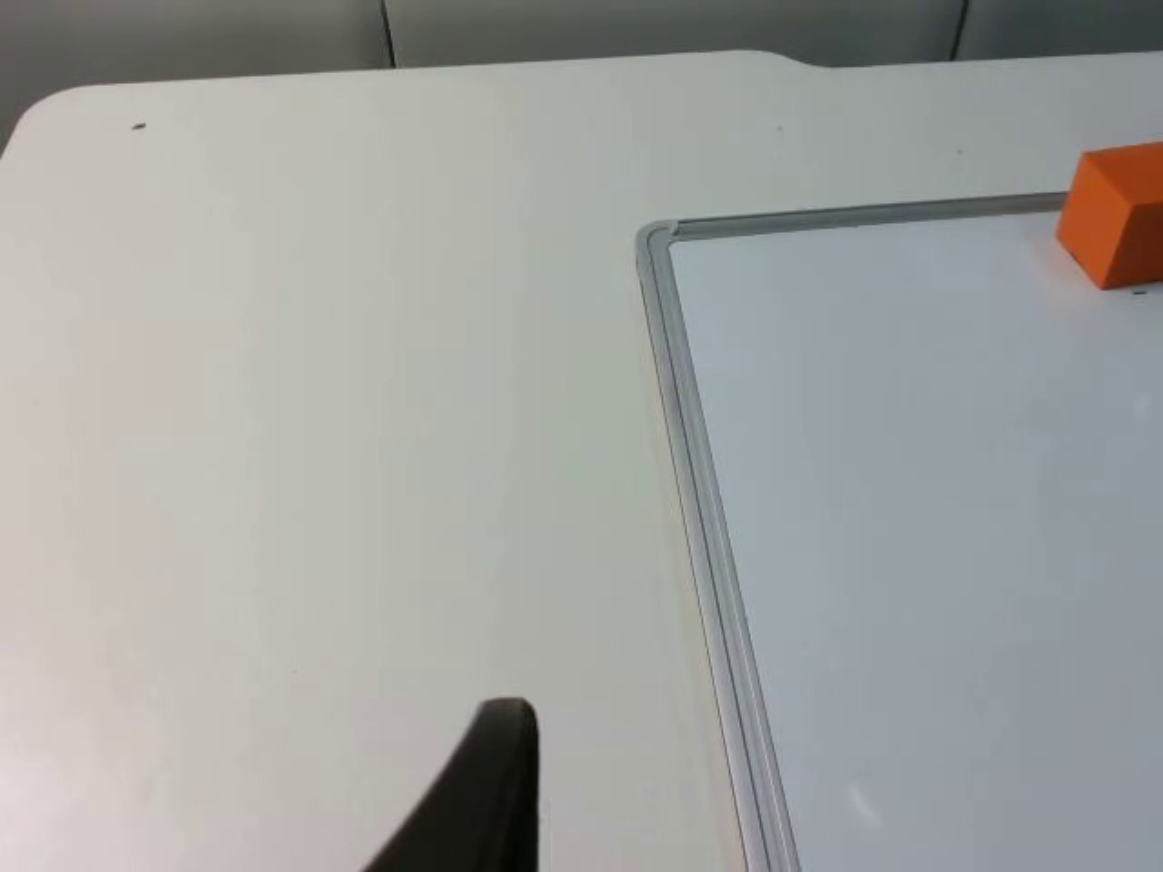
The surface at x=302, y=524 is 0 millimeters above the table.
